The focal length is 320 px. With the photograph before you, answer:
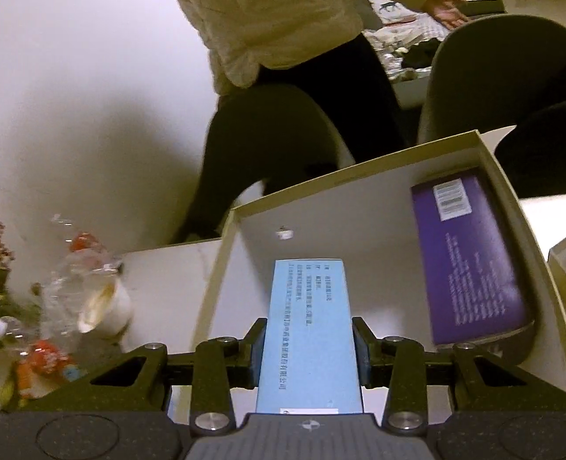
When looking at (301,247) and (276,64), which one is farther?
(276,64)

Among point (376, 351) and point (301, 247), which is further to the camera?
point (301, 247)

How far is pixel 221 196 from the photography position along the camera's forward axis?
845 mm

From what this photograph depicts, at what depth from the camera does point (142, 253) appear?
2.156 feet

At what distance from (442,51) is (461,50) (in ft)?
0.115

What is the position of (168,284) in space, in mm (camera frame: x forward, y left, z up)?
(526, 195, -89)

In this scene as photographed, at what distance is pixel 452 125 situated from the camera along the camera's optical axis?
1.774 feet

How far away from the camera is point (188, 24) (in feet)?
3.448

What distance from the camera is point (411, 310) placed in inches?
10.83

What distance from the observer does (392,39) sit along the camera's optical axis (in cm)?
158.6

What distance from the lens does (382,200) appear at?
0.283 metres

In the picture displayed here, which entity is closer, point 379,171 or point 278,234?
point 379,171

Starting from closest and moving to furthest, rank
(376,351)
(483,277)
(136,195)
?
1. (376,351)
2. (483,277)
3. (136,195)

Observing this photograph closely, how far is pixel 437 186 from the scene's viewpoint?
0.241 metres

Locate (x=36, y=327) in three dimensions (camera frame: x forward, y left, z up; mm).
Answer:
(434, 435, -161)

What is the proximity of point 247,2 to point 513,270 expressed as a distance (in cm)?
66.2

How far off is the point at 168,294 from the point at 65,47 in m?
0.767

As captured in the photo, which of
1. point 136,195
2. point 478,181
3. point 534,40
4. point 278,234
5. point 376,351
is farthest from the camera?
point 136,195

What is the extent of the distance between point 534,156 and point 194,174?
955 millimetres

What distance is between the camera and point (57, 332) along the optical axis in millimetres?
452

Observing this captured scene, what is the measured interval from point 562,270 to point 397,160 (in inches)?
6.41

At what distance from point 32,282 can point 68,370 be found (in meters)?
0.301

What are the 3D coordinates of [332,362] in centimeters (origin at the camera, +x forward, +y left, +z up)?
(9.4, -1.5, -4.0)
